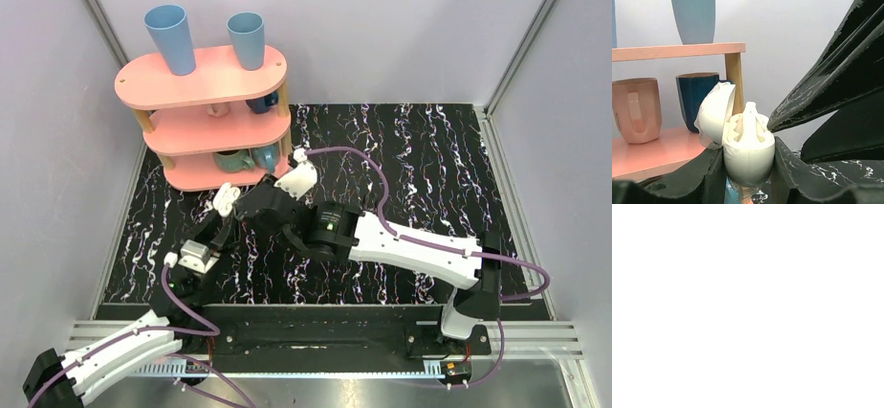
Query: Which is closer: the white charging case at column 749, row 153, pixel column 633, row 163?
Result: white charging case at column 749, row 153
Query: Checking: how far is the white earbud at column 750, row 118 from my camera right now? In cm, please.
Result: 11.9
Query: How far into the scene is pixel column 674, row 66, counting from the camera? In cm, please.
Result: 67.2
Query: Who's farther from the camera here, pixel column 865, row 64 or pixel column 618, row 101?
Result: pixel column 618, row 101
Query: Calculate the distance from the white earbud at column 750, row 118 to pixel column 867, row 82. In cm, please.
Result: 5.3
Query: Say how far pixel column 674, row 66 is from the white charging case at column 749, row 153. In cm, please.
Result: 61.2
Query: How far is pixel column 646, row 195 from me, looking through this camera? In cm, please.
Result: 3.4
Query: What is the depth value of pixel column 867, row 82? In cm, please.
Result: 8.9
